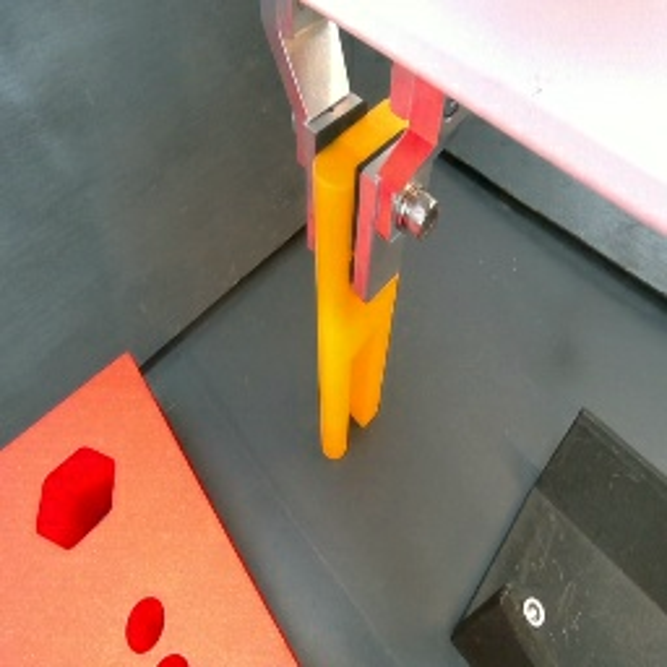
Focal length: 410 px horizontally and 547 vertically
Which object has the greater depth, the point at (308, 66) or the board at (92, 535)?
the board at (92, 535)
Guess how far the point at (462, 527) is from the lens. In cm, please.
approx. 21.9 cm
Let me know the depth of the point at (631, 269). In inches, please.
approx. 11.0 in
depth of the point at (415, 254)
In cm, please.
approx. 30.9 cm
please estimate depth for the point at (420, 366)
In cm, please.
approx. 26.5 cm
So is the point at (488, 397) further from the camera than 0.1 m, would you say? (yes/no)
yes
